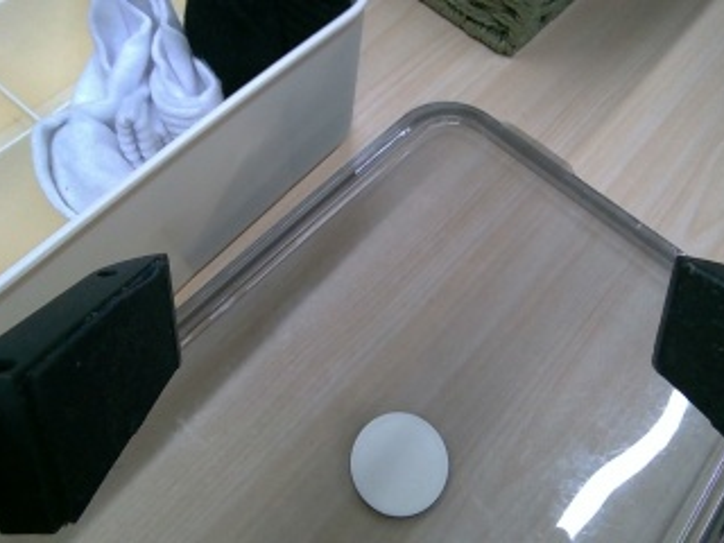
<question>Estimate the small white disc at (x=401, y=455)'s real width, not how big it looks in the image. A rough figure will do. Spell it out.</question>
<answer>three centimetres</answer>
<question>how far away is the tray at (x=446, y=297) from the camera in this shot
A rough figure will do. Spell it out.</question>
<answer>twenty-one centimetres</answer>
<question>Say the depth of the small white disc at (x=401, y=455). A rough figure will do. Spell it out.</question>
<answer>eighteen centimetres</answer>
